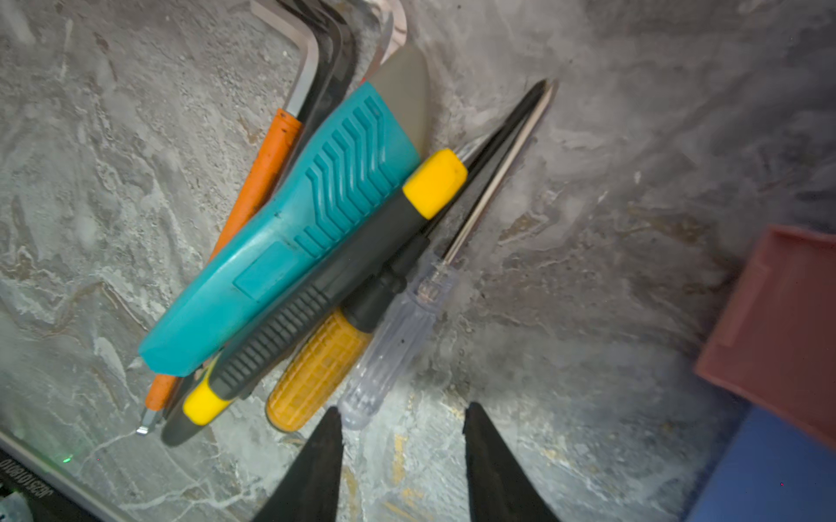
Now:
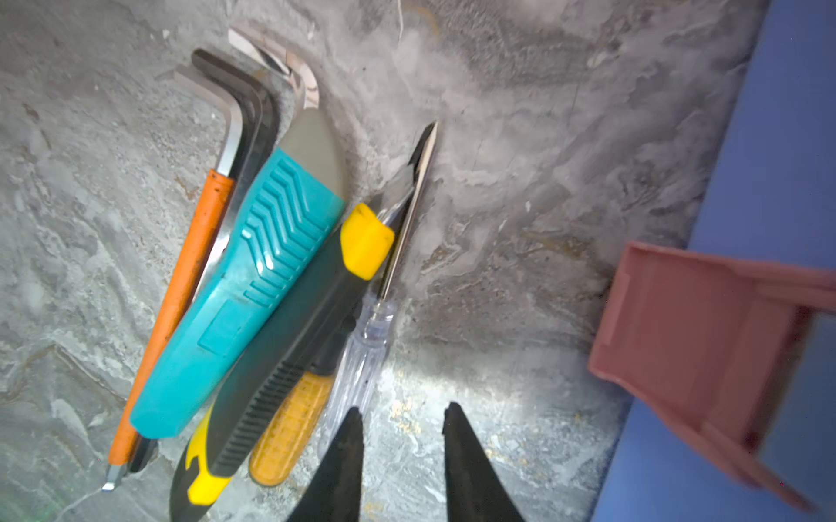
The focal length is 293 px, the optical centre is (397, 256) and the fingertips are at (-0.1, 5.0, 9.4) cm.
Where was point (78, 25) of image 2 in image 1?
out of view
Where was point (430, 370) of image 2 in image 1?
[495, 354]
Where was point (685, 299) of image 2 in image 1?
out of view
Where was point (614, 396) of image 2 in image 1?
[716, 411]
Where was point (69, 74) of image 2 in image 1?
[142, 3]
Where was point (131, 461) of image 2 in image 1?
[167, 408]
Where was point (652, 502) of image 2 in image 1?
out of view
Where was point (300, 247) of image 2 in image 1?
[365, 200]
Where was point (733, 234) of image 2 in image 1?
out of view
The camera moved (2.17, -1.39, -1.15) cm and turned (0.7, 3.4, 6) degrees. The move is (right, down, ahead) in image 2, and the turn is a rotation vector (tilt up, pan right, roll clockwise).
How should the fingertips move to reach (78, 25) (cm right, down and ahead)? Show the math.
Same point in image 1: out of view, so can't triangulate
Depth by eye ≈ 14.3 cm
Right of the camera ≈ -15.7 cm
Down from the camera ≈ -10.7 cm
From the fingertips = (right, down, depth) - fingertips = (-15.7, -10.7, 14.3) - (-0.1, 5.0, 9.4) = (-15.6, -15.7, 4.9) cm
Is that point where the fingertips would close? no
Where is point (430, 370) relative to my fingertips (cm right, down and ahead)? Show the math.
Same point in image 1: (495, 354)
Lens distortion: small
With the camera's turn undone = (495, 354) rotated by (-0.7, -3.4, -6) degrees = (486, 346)
Disparity in x = 486 - 430 = 56 px
Pixels from centre = 486 - 397 = 89 px
Depth = (focal length × move right - pixels from centre × move ahead) / disparity = (293 × 2.17 - 89 × (-1.15)) / 56 = (635.81 - (-102.35)) / 56 = 738.16 / 56 = 13.2 cm
Right of the camera ≈ 1.5 cm
Down from the camera ≈ 4.9 cm
From the fingertips = (right, down, depth) - fingertips = (1.5, 4.9, 13.2) - (-0.1, 5.0, 9.4) = (1.6, -0.1, 3.8) cm
Is that point where the fingertips would close? no
